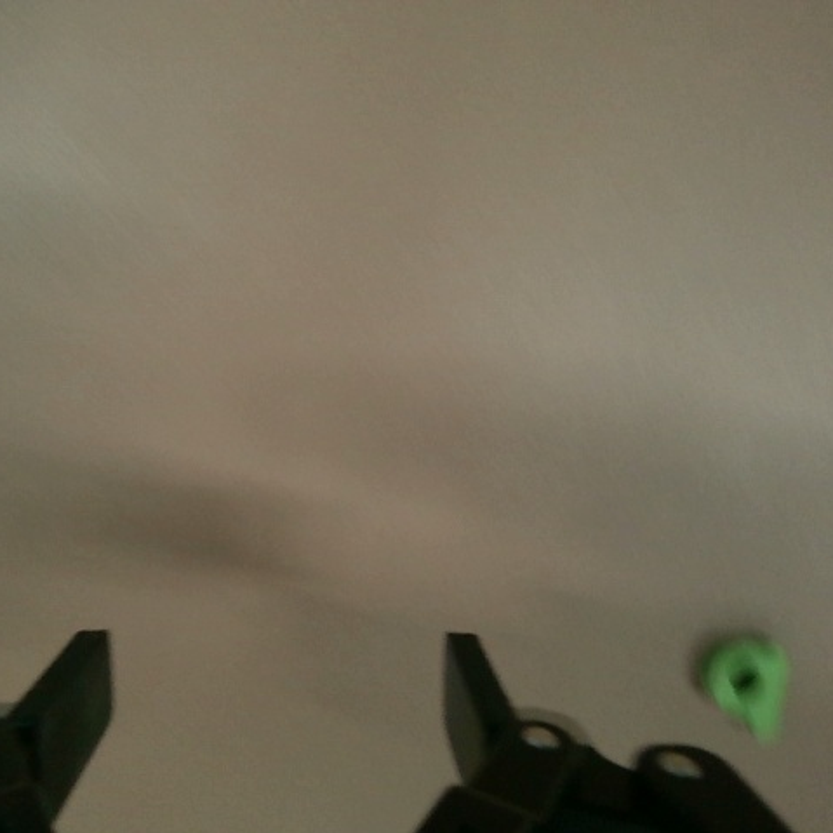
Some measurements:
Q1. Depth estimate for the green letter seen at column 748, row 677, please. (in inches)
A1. Close to 9.1in.

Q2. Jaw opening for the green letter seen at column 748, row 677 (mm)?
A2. 29mm, roughly.

